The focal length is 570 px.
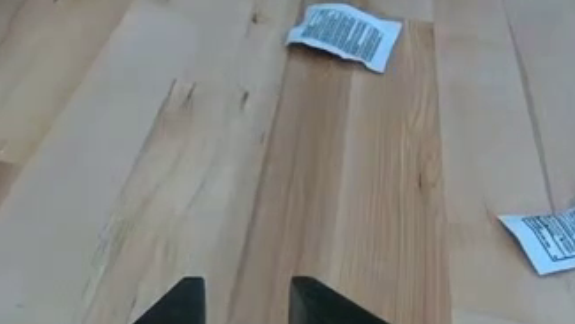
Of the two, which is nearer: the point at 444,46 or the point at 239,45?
the point at 239,45

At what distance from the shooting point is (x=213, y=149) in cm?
25.8

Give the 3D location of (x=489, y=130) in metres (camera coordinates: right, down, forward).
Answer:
(0.095, -0.014, 0.294)

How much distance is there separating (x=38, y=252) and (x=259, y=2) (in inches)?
8.49

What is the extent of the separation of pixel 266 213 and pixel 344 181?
1.58 inches

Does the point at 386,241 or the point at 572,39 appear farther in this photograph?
the point at 572,39

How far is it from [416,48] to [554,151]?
94 mm

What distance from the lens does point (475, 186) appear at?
264mm

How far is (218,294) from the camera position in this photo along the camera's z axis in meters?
0.203

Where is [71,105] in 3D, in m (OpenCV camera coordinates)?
(-0.104, -0.028, 0.266)

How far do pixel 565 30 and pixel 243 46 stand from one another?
0.643 ft

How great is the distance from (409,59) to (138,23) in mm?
152

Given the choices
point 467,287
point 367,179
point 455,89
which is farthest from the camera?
point 455,89

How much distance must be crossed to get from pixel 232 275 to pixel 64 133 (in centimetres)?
10.7

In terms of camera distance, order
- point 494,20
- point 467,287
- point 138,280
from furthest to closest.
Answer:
1. point 494,20
2. point 467,287
3. point 138,280

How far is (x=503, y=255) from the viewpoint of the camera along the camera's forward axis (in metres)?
0.237

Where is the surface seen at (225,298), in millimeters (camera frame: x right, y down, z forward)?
(-23, 49, 202)

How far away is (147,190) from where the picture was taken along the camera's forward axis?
0.234 metres

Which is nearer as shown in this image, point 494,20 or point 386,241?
point 386,241

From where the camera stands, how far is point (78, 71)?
0.286 meters

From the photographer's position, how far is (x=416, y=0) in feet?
1.252

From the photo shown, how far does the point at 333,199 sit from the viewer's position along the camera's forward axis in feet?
0.806

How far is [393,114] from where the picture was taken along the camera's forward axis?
0.294 m
